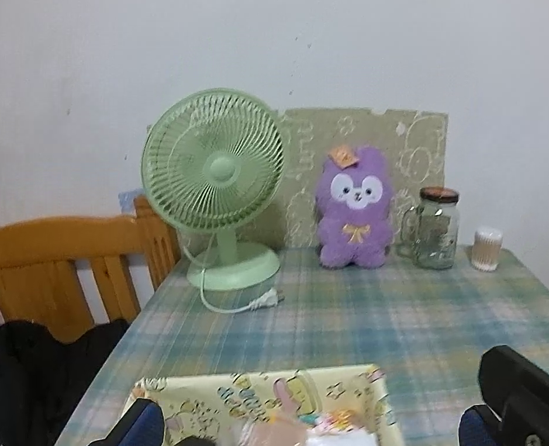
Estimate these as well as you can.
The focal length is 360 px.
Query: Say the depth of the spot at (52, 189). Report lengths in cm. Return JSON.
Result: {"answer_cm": 75.6}
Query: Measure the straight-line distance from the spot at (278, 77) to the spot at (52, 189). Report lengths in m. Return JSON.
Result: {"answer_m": 0.575}
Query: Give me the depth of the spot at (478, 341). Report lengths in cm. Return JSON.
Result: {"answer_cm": 40.2}
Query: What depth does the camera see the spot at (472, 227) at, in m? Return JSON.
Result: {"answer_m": 0.694}
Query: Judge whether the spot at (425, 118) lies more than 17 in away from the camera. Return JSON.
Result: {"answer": true}
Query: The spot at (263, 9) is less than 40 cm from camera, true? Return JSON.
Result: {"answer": false}
